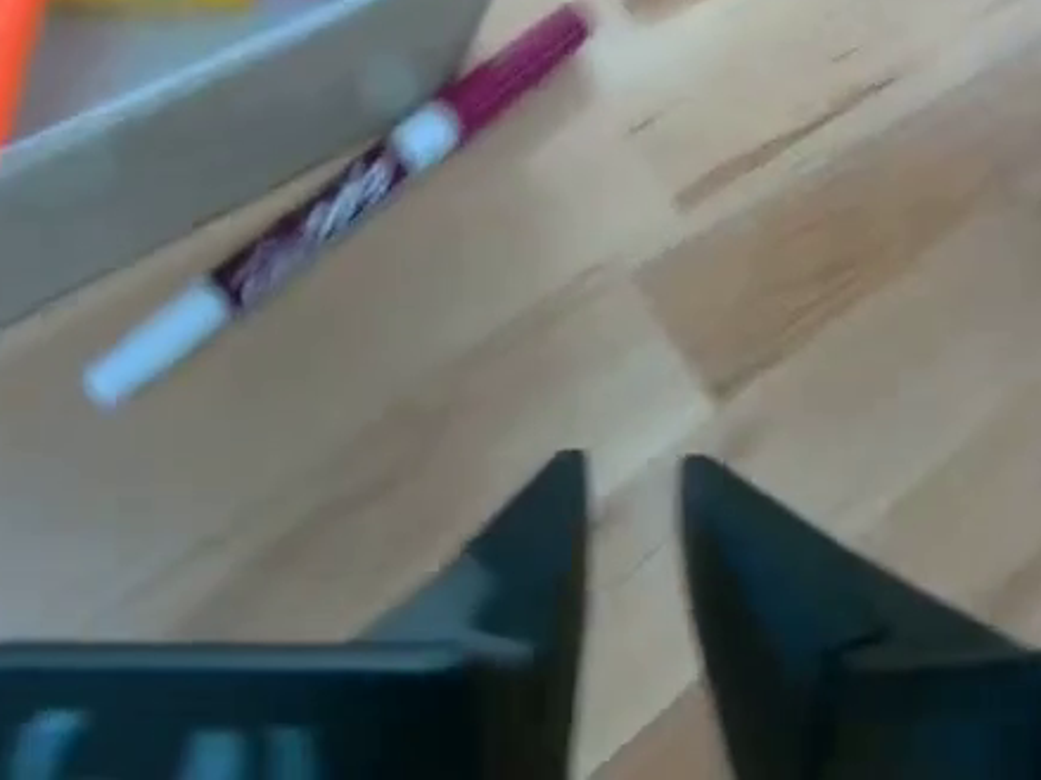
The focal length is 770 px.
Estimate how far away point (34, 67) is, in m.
0.154
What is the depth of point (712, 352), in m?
0.184
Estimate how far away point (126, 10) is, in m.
0.160
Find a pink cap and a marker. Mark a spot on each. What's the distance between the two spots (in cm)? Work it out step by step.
Pink cap: pixel (489, 88), depth ≈ 17.4 cm
Marker: pixel (264, 266), depth ≈ 15.6 cm
Difference across the image ≈ 6.1 cm
Depth difference = 17.4 − 15.6 = 1.8 cm
Straight-line distance = √(difference across the image² + depth difference²) = √(6.1² + 1.8²) = 6.4 cm
